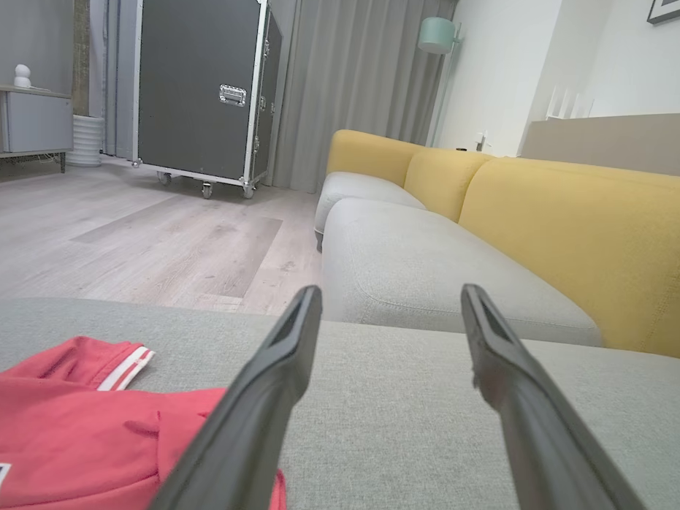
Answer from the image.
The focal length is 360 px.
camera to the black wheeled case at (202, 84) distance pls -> 2.349 metres
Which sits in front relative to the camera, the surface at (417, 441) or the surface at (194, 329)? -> the surface at (417, 441)
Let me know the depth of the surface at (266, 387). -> 0.071 metres
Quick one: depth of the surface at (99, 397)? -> 0.238 metres
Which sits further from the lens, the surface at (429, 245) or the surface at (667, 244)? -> the surface at (429, 245)
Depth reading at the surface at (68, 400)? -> 0.232 metres
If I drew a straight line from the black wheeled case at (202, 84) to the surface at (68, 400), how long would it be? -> 2.497 metres
